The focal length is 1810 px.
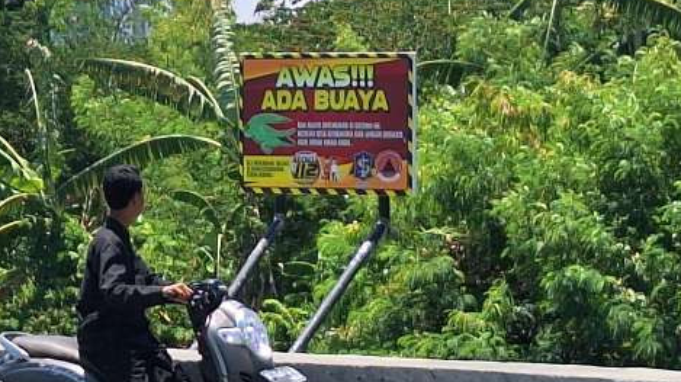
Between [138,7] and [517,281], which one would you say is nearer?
[517,281]

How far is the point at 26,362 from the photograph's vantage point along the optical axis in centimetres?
868

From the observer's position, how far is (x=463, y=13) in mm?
25130

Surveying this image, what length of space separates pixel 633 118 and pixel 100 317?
6.54m

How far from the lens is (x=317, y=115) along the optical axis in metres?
11.6

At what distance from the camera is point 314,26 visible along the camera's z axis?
87.1ft

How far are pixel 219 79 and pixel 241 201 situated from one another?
5.01 feet

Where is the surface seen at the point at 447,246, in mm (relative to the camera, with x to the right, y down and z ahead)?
(856, 439, 14656)

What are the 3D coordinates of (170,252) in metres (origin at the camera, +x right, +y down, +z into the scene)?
(-1.69, 0.61, 18.04)

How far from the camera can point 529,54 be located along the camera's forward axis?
19.2 meters

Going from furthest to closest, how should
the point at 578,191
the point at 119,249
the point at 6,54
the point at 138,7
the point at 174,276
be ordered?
the point at 138,7 > the point at 6,54 > the point at 174,276 > the point at 578,191 > the point at 119,249

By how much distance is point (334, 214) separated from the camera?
19.2 m

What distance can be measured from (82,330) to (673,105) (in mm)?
6855

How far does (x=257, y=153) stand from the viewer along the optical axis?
38.2ft

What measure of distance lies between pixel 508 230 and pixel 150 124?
6392mm

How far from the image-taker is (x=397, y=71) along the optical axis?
37.7 feet

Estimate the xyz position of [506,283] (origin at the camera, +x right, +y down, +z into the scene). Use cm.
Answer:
(127, 71, 1414)

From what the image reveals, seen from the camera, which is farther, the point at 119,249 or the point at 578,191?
the point at 578,191

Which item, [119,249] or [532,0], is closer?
[119,249]

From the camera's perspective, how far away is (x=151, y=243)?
17900mm

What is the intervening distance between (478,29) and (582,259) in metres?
6.62

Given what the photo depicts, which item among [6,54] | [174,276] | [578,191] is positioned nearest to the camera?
[578,191]

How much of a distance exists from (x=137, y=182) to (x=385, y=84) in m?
3.31
